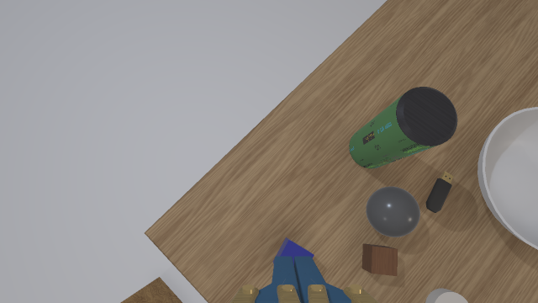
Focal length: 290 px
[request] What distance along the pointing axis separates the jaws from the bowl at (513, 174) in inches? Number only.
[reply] 8.6
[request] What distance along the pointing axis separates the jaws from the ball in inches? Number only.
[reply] 6.0
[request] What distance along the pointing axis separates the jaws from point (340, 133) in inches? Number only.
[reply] 8.9
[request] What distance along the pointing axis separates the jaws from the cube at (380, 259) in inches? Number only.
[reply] 6.5
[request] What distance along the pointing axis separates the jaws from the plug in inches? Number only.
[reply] 8.1
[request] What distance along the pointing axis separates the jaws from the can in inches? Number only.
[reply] 3.6
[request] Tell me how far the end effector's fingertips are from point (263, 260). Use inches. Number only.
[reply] 7.8
